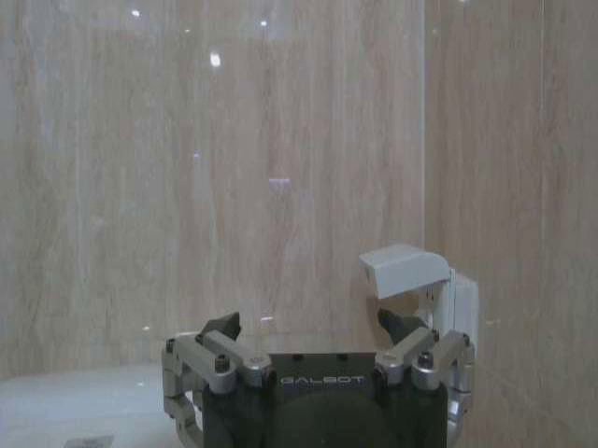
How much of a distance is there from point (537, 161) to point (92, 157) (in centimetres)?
64.2

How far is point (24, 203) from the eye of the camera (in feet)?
1.60

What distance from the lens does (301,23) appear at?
554mm

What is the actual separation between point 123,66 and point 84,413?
1.354 ft

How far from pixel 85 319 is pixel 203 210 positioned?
0.23m

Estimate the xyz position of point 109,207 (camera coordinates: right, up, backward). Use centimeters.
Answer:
(-32.2, 2.7, -50.3)

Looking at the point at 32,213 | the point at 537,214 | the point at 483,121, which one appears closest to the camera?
the point at 537,214

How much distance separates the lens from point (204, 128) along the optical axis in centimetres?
52.6

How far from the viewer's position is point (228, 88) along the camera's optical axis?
53.4 cm

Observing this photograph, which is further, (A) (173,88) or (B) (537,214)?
(A) (173,88)

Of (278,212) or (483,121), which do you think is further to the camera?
(278,212)

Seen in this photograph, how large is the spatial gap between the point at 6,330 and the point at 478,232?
738mm

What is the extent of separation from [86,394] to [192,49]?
1.406ft

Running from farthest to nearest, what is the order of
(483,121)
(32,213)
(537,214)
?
(32,213)
(483,121)
(537,214)

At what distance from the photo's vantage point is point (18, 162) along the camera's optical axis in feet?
1.61

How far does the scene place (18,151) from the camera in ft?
1.61

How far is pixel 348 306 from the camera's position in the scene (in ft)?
1.76

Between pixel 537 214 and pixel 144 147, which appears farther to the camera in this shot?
pixel 144 147

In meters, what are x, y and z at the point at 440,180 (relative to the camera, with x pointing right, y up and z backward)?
(0.243, 0.064, -0.526)

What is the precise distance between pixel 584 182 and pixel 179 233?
533 millimetres

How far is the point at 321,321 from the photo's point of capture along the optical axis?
530 millimetres

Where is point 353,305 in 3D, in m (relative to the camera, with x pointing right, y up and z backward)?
(0.092, -0.102, -0.537)

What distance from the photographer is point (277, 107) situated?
21.33 inches
